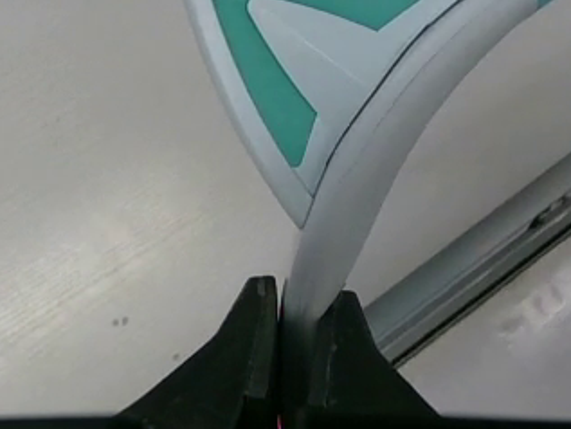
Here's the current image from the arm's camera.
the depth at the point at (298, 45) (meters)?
0.122 m.
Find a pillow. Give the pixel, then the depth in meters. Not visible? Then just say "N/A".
N/A
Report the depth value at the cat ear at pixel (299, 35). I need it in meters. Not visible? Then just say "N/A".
0.122 m.
